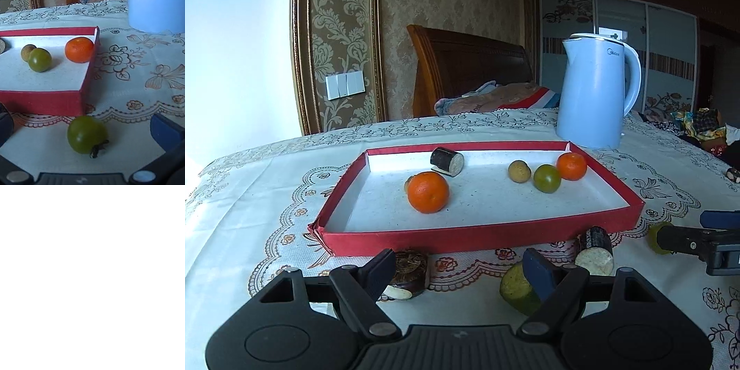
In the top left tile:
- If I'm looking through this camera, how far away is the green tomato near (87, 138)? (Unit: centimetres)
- 16.3 centimetres
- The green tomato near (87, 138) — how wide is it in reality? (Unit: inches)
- 1.3 inches
